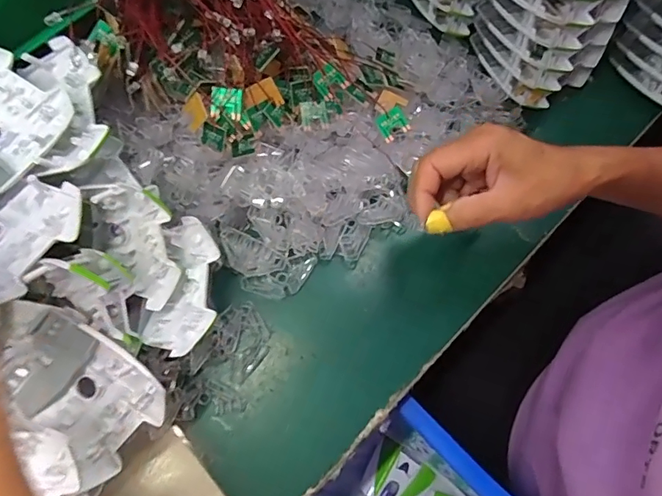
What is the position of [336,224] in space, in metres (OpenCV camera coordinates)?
(0.005, -0.022, 0.417)

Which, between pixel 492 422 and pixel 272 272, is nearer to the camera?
pixel 272 272

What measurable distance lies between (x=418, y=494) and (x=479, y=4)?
64.3 cm

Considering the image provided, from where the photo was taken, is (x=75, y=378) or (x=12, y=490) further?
(x=75, y=378)

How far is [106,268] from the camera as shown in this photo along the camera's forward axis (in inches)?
14.43

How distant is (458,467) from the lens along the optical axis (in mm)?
429

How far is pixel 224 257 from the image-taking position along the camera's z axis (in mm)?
412

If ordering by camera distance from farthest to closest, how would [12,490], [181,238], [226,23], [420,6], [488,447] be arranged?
1. [488,447]
2. [420,6]
3. [181,238]
4. [226,23]
5. [12,490]

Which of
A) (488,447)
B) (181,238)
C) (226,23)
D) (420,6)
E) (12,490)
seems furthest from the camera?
(488,447)

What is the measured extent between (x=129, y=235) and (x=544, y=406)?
1.366 feet

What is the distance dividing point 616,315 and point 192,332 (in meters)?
0.401

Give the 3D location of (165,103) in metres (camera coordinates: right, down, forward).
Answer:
(-0.147, -0.130, 0.416)

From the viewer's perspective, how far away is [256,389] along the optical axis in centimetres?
40.3

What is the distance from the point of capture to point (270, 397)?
40.5 cm

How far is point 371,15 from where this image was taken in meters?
0.480

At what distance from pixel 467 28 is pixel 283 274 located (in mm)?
317

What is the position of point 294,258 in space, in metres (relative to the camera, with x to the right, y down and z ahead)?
(-0.031, 0.008, 0.416)

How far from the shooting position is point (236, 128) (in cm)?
39.5

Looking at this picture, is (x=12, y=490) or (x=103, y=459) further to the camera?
(x=103, y=459)

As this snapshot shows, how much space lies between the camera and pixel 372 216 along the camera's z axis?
0.415 m

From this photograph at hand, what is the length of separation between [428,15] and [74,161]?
0.370 m

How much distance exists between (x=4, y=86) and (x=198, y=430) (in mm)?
298

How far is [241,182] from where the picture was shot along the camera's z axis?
40.2 cm
